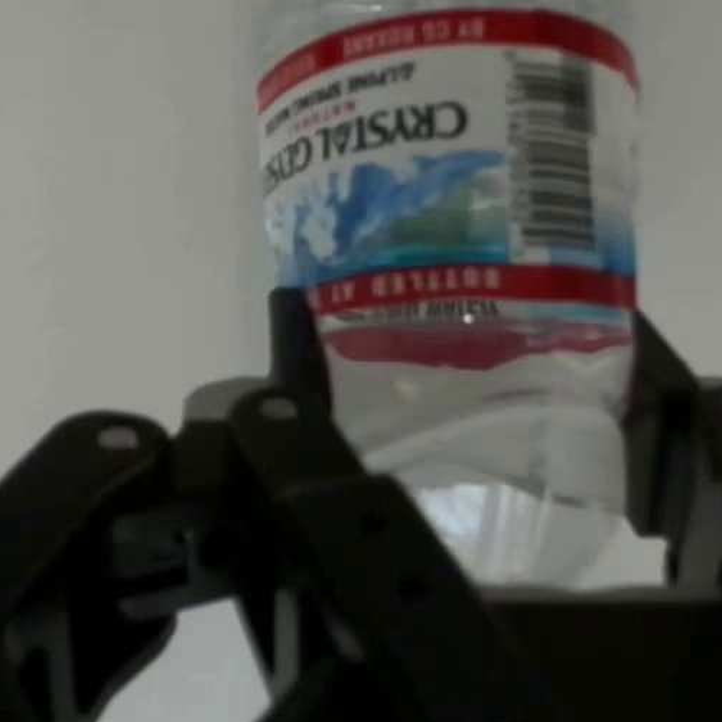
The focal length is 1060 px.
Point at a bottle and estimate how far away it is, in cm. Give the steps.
Location: (446, 88)
Edges: (260, 150), (635, 144)
Size in pixels = sqrt((635 - 260)**2 + (150 - 144)**2) = 375 px
True size ~ 6.1 cm
Distance = focal length * true size / size in pixels = 1060 * 6.1 / 375 = 17.2 cm
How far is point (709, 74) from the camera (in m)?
0.227
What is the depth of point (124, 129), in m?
0.211
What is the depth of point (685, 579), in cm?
12.1
